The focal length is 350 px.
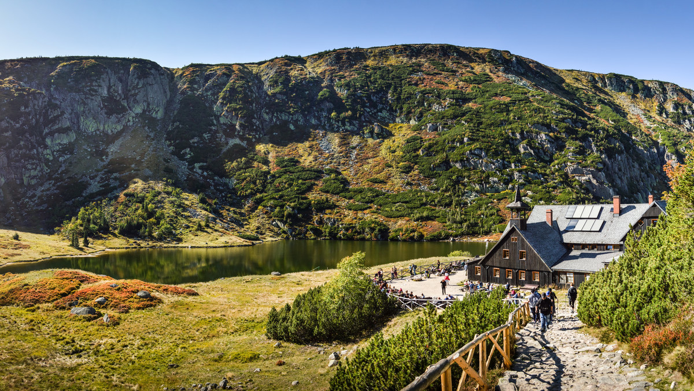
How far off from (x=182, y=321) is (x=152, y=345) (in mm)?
6623

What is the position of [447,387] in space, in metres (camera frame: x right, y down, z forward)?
(2.12, 4.02, 7.35)

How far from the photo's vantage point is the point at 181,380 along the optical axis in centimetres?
2325

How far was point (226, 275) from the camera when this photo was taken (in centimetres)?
7269

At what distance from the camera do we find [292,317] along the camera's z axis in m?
31.1

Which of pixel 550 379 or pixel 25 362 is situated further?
pixel 25 362

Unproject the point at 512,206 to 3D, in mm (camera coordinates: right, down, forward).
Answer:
(21303, 1376, 45000)

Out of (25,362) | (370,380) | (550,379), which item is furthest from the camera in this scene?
(25,362)

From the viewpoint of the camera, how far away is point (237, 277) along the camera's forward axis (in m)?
65.4

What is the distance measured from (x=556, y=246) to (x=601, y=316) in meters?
34.2

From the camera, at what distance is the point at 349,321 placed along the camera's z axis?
30094mm

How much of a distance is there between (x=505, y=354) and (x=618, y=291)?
6.31 metres

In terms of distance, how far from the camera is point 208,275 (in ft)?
238

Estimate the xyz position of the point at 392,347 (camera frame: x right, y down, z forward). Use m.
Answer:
(1.79, 5.94, 13.64)

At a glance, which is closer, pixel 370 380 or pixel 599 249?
pixel 370 380

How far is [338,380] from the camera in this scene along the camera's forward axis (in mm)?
14375

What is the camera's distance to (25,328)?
30.8 metres

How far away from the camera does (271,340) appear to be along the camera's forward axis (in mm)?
31812

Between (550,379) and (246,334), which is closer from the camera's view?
(550,379)

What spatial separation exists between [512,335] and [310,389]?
11.8 m

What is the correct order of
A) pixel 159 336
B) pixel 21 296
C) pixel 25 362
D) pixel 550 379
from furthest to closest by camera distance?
pixel 21 296, pixel 159 336, pixel 25 362, pixel 550 379

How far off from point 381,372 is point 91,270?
83.0m

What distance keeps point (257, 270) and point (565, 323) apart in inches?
2600
